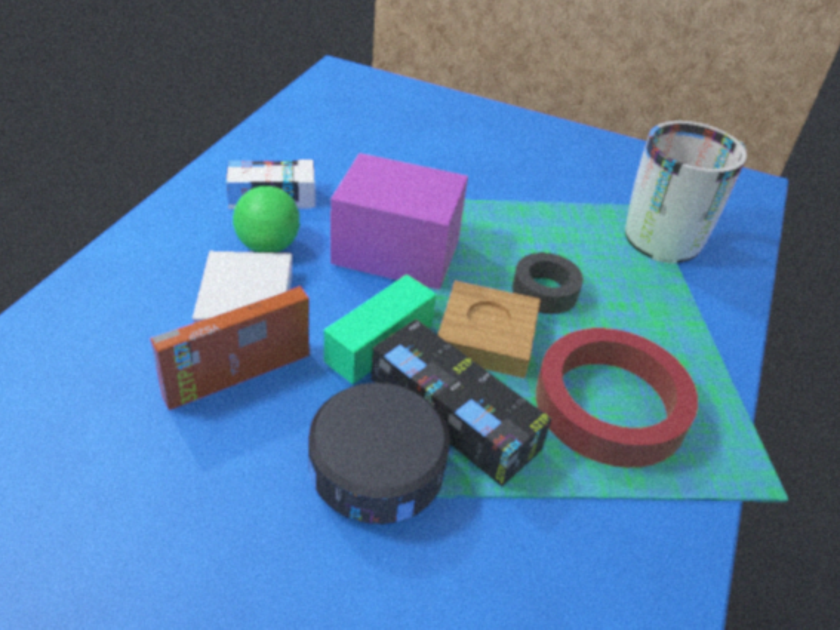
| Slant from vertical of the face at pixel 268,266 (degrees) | 90 |
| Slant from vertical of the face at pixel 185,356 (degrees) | 0 |
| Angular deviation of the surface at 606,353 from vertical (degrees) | 0 |
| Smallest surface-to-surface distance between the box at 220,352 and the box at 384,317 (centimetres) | 1.3 |
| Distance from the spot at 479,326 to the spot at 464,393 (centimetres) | 8.4 |
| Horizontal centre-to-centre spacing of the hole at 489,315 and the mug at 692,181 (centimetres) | 21.0 |
